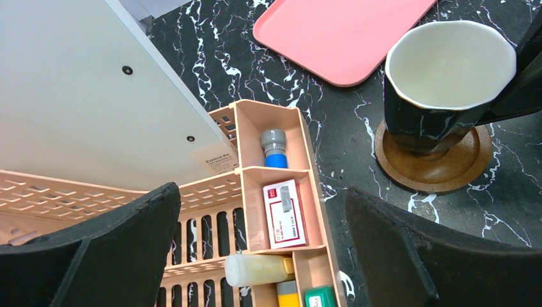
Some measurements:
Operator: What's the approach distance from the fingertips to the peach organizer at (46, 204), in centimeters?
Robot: Approx. 5.9 cm.
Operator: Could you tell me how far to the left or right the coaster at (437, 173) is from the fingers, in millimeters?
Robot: Right 178 mm.
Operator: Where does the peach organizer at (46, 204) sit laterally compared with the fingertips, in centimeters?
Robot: Left 22.3 cm.
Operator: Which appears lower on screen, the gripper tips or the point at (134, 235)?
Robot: The point at (134, 235).
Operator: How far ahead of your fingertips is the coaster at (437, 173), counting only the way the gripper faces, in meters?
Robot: Approx. 0.084 m.
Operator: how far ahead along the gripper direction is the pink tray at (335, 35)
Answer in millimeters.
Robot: Approx. 307 mm.
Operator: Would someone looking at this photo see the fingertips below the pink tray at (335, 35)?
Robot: Yes.
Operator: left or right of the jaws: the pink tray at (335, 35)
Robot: Right.
